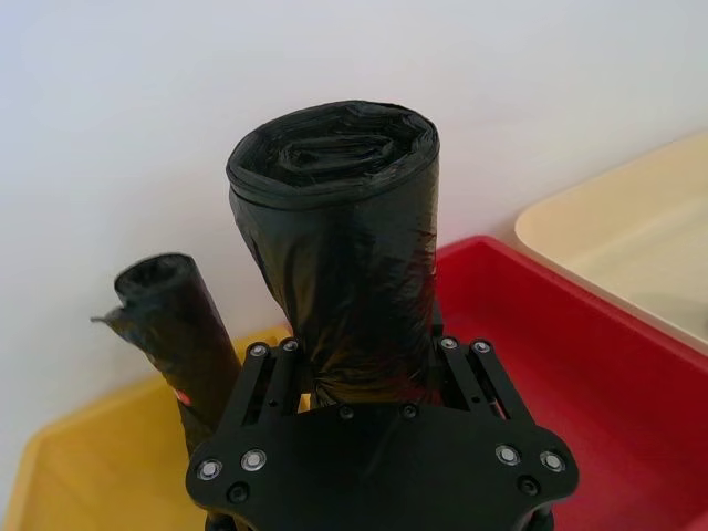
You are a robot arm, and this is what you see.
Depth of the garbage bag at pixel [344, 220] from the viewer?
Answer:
9.4 centimetres.
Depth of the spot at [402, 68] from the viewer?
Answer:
29.8 centimetres.
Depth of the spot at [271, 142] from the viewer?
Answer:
11.9 centimetres.
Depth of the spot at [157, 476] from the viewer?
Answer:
31.8 centimetres.
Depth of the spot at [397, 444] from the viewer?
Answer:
10.3 centimetres.
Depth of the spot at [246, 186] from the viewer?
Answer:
9.7 centimetres.
